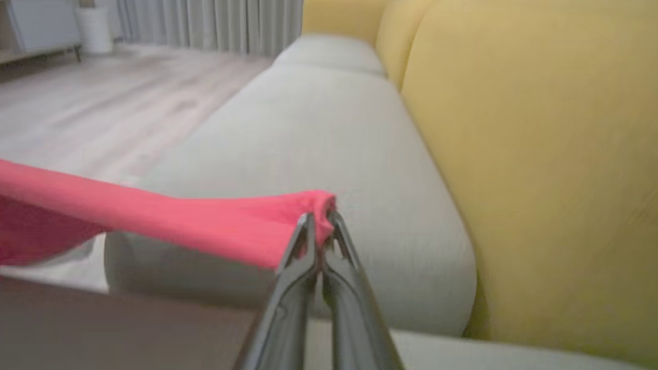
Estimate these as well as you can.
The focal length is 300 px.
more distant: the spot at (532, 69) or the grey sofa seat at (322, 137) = the grey sofa seat at (322, 137)
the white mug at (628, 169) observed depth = white mug not visible
